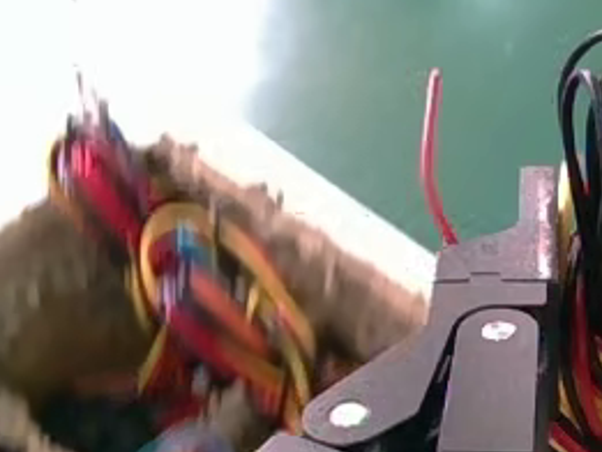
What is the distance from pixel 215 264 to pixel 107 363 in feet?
0.319

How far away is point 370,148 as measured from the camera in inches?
62.60

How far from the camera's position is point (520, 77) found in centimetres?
158.5

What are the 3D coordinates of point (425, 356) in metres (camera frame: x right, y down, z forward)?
(0.014, 0.014, 0.110)

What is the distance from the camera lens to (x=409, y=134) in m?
1.583

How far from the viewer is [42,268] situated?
1.199 ft

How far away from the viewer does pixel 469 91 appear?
1600 millimetres

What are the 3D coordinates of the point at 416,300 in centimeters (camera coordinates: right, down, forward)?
(3.5, 2.3, 30.6)

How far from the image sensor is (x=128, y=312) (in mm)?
378

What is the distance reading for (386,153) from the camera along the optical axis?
1570mm

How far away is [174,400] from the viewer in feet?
1.225

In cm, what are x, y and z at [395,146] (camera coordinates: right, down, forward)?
(14.9, -12.4, 157.4)

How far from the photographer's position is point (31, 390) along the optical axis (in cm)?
37.5

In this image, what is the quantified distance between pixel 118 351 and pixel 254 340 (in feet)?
0.339
